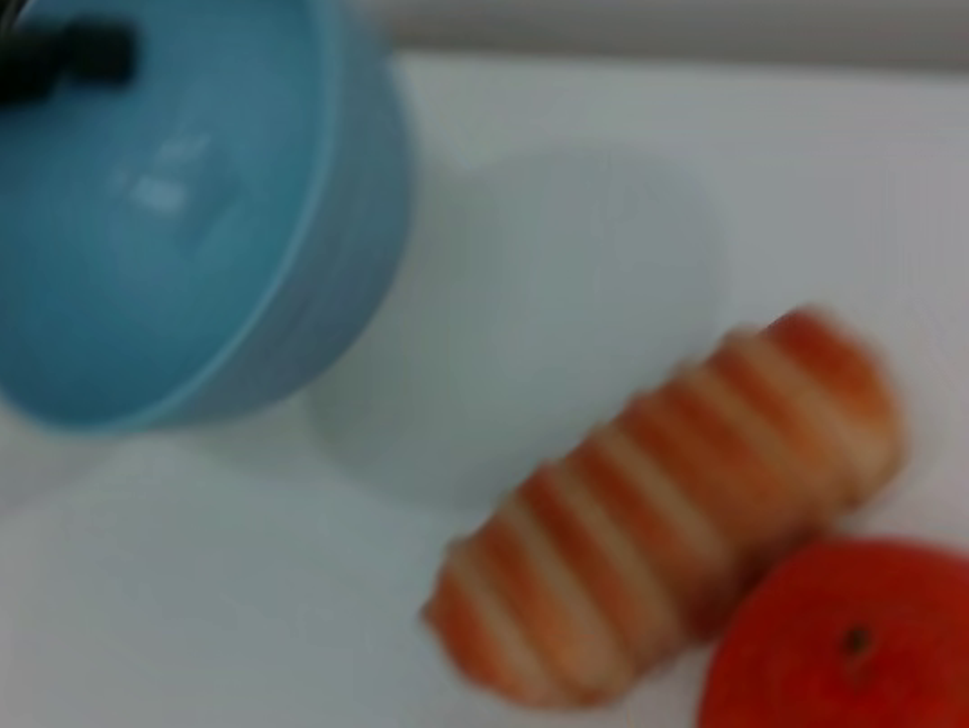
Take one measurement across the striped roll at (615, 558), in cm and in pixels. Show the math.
Real size ≈ 14.3 cm
Edges: (462, 672), (879, 364)
Size in the image = √((879 - 462)² + (672 - 364)²) = 518 px
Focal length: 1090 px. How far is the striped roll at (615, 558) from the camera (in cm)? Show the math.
Distance from the camera = focal length · real size / size in the image = 1090 · 14.3 / 518 = 30.1 cm
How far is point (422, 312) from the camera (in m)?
0.429
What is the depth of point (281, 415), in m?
0.427
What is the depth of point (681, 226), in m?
0.399
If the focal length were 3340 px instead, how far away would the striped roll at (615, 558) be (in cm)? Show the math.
Distance from the camera = focal length · real size / size in the image = 3340 · 14.3 / 518 = 92.2 cm
